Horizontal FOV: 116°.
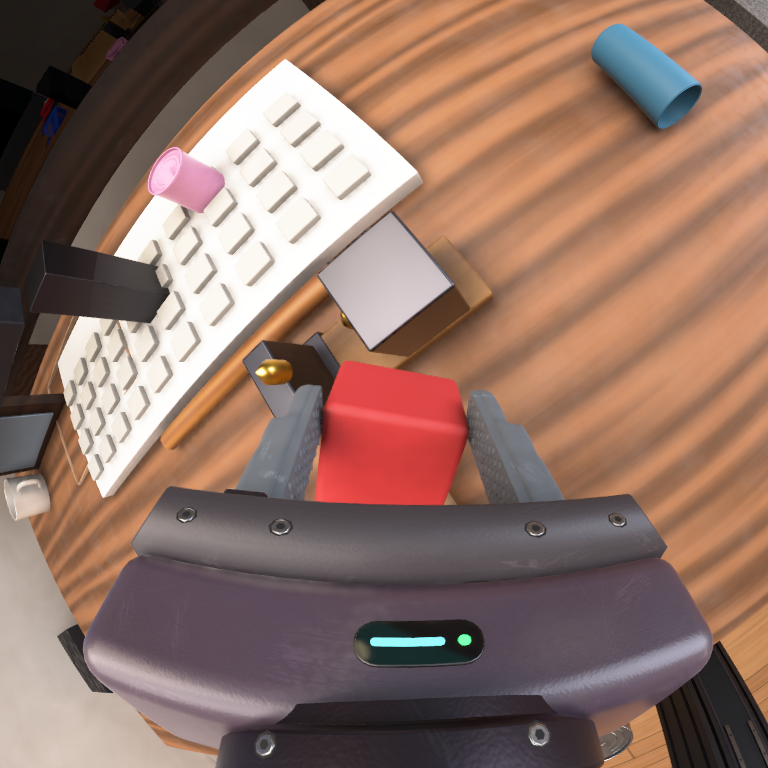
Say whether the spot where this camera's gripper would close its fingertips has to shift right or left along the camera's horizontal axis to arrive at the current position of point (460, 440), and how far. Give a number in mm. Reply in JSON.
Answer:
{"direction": "right", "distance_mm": 26}

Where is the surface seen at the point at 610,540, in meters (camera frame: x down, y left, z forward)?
(0.032, -0.046, 0.063)

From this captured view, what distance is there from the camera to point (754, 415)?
8.25 inches

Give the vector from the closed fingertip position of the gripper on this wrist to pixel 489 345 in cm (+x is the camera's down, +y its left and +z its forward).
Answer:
(-4.1, -7.8, 12.4)

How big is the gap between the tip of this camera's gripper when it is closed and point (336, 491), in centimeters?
4.6

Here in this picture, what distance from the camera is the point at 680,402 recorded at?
236 millimetres

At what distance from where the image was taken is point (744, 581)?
20.5 cm

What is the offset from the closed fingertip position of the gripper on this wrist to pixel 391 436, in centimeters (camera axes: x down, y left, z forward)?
(1.0, 0.2, -1.4)

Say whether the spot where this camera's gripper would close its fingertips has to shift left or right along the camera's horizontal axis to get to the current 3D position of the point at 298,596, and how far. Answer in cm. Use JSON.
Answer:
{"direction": "left", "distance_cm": 1.9}

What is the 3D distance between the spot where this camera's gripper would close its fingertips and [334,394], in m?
0.028

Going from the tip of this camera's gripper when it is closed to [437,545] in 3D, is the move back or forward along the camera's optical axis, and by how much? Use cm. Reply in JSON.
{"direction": "back", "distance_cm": 9.8}

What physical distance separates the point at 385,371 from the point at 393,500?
61 millimetres

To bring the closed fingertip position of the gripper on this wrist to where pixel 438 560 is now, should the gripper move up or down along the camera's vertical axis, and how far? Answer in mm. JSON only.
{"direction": "down", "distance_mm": 21}

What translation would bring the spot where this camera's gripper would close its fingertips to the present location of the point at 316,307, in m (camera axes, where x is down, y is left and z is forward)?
(-0.077, 0.064, 0.159)

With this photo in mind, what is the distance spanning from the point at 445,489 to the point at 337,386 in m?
0.065

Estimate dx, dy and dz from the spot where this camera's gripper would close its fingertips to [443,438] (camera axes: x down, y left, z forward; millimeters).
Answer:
(11, -19, -15)

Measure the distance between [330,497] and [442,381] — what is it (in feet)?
0.253

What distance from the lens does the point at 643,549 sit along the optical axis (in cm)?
6.0

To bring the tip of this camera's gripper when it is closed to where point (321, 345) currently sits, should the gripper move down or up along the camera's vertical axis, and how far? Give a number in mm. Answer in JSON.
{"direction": "up", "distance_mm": 42}

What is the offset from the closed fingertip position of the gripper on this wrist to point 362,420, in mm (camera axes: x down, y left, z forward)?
(4, 13, -16)
